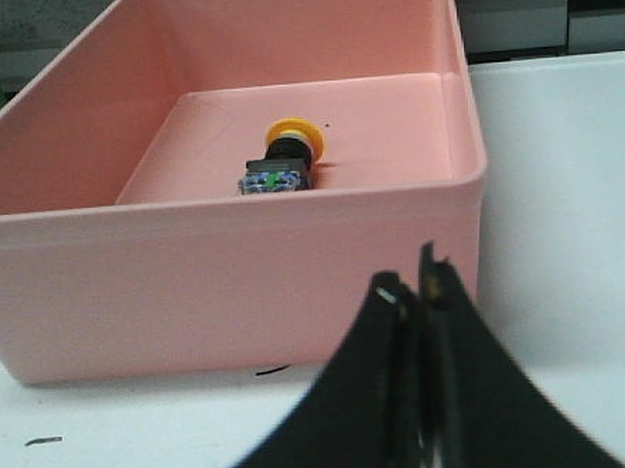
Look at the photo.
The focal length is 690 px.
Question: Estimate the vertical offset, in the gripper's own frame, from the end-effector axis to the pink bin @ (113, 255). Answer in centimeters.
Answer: 7.4 centimetres down

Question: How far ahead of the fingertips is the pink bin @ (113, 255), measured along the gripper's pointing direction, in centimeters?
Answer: about 14.8 centimetres

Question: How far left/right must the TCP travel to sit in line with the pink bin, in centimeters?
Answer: 12.0 centimetres to the left

